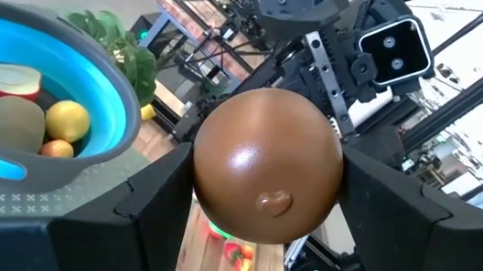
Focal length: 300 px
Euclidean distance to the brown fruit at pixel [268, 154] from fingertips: 2.8 centimetres.
